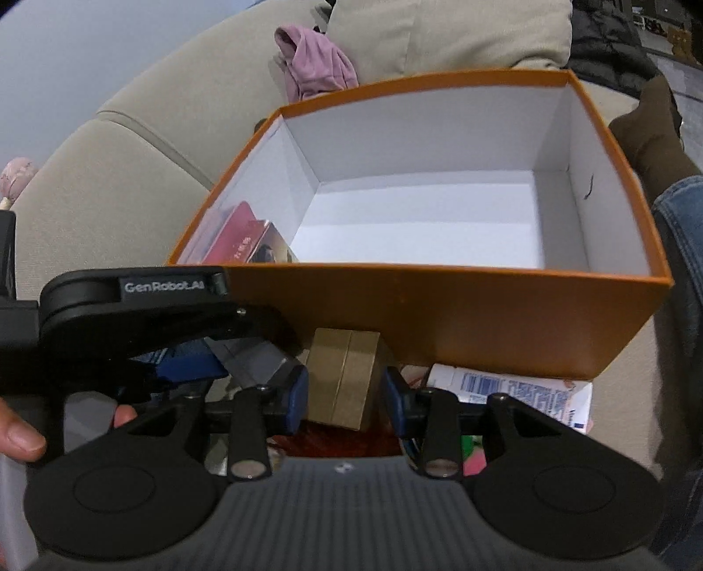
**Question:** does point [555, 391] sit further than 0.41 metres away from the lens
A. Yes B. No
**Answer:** B. No

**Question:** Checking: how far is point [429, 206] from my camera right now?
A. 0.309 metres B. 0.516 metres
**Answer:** A. 0.309 metres

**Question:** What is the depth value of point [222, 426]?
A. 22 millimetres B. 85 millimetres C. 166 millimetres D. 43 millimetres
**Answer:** B. 85 millimetres

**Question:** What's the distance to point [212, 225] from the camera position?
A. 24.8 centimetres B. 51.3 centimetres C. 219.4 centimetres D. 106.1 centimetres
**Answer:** A. 24.8 centimetres

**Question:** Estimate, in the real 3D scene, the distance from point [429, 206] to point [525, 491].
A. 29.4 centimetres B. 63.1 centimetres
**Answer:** A. 29.4 centimetres

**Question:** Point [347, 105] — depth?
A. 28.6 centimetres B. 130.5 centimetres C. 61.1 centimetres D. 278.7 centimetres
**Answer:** A. 28.6 centimetres

